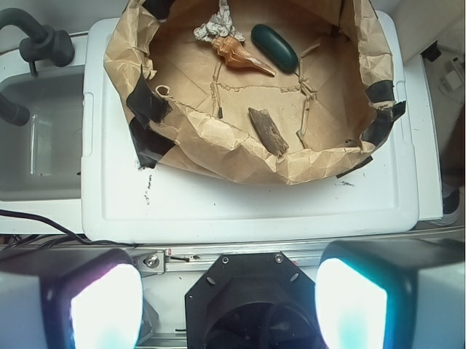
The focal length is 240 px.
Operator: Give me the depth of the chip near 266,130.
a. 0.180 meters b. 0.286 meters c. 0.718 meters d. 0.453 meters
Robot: b
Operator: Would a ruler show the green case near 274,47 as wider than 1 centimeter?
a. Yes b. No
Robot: a
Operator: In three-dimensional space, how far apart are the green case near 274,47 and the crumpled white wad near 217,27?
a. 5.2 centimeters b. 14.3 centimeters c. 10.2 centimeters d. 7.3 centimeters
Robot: d
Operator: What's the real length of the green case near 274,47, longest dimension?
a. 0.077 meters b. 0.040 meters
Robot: a
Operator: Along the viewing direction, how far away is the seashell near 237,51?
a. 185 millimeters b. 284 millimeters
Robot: b
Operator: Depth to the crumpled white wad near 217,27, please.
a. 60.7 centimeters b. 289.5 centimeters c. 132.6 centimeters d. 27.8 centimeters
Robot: d
